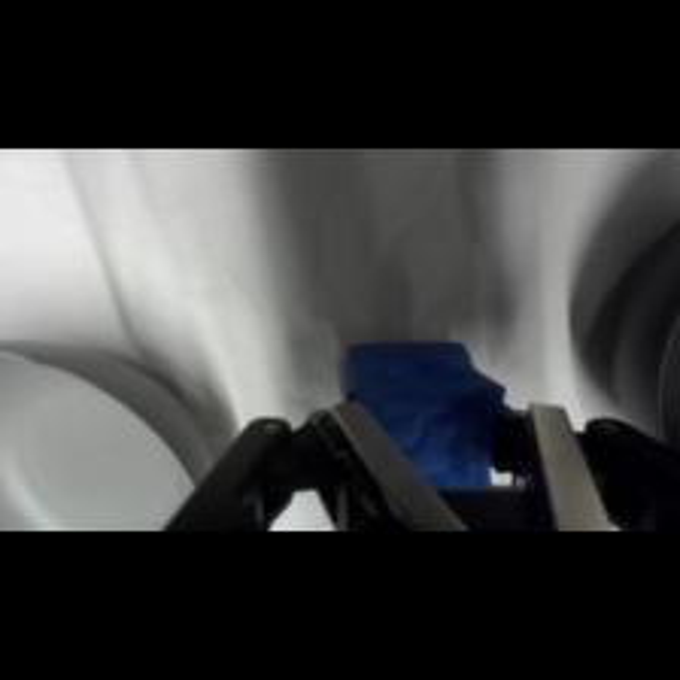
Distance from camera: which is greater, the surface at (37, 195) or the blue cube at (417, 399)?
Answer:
surface at (37, 195)
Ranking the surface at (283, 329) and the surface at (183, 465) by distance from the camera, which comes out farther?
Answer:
surface at (283, 329)
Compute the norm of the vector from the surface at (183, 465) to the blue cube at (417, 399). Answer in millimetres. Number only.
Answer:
97
